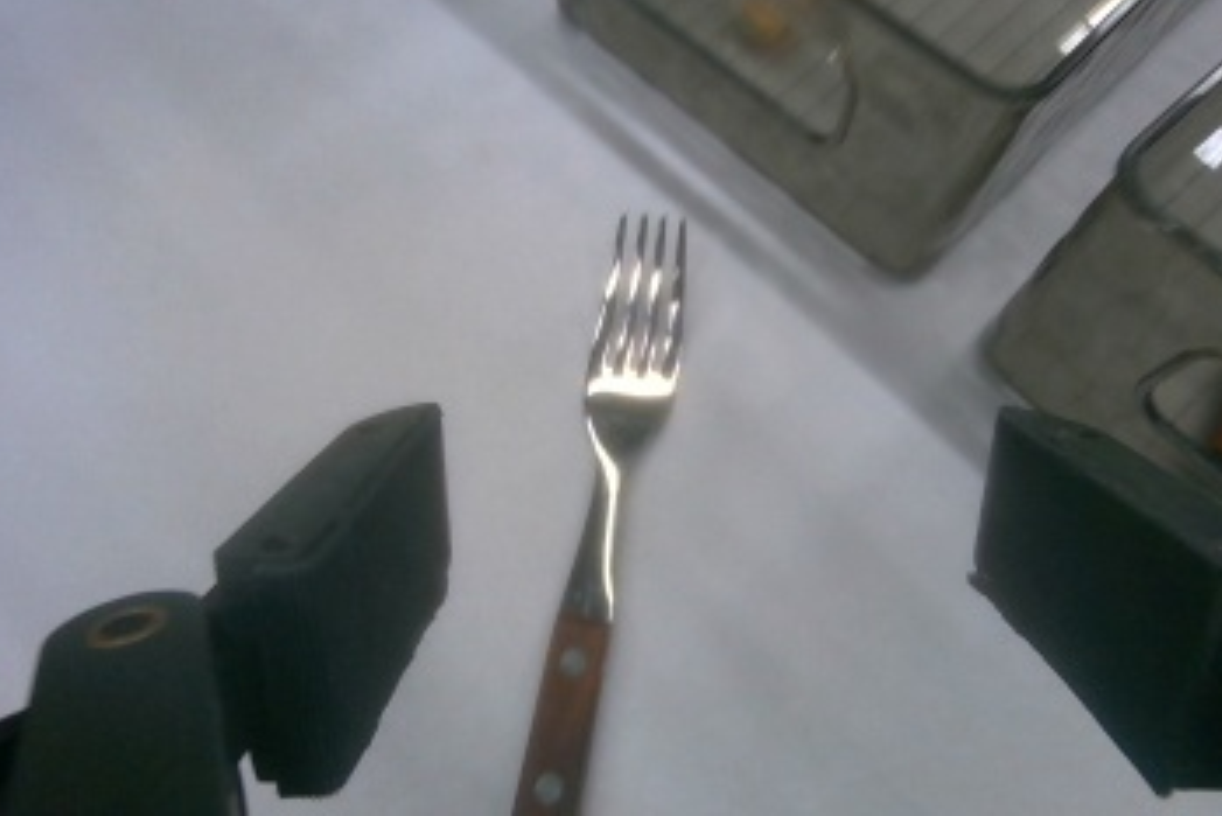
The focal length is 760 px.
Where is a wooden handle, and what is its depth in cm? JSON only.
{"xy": [554, 772], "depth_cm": 17.2}
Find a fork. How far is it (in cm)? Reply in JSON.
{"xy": [642, 323], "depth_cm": 21.2}
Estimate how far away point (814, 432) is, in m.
0.201
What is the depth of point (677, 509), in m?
0.195
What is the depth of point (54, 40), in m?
0.255
